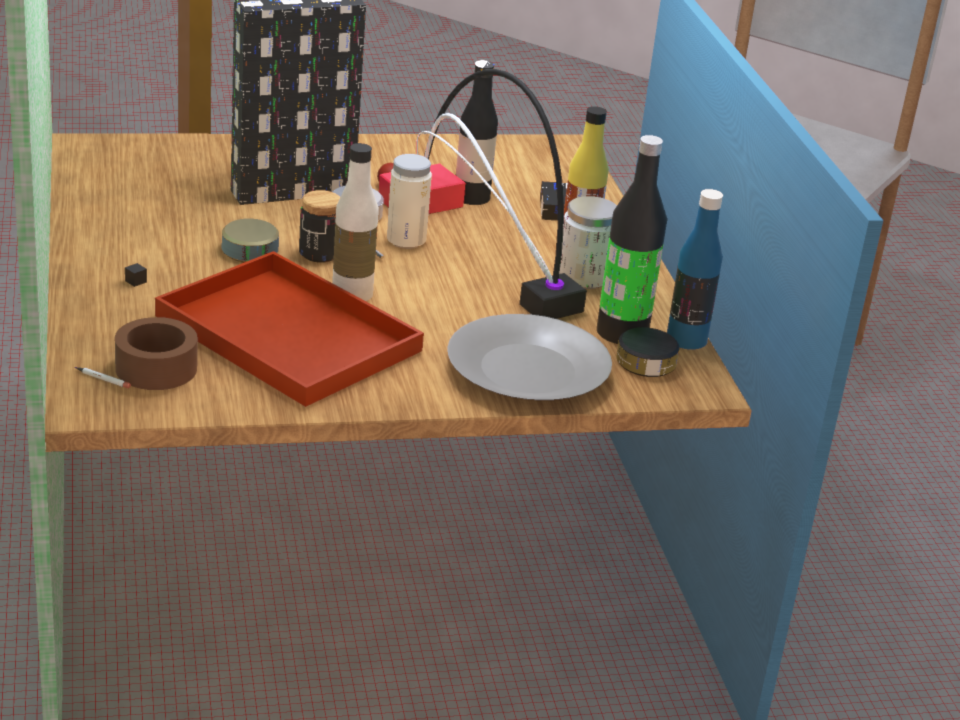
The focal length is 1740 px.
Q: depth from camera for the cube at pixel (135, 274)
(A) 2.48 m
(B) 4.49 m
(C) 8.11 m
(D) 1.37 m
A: A
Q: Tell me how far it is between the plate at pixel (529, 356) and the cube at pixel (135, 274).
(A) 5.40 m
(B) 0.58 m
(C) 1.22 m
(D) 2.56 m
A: B
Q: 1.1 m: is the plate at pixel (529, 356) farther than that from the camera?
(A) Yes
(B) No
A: A
